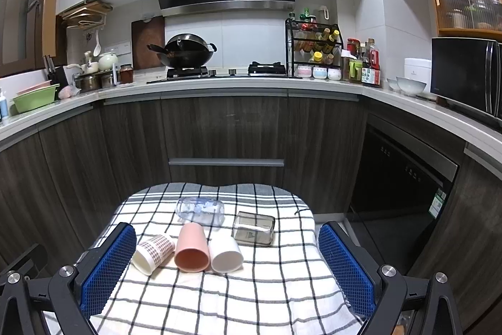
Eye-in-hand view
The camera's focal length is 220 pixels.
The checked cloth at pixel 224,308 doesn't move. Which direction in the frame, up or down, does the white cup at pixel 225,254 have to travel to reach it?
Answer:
Down
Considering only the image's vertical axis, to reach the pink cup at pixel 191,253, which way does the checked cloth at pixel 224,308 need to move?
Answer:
Up
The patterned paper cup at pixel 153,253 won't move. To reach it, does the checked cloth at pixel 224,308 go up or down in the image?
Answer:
Up
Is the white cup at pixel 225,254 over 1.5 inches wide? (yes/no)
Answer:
Yes
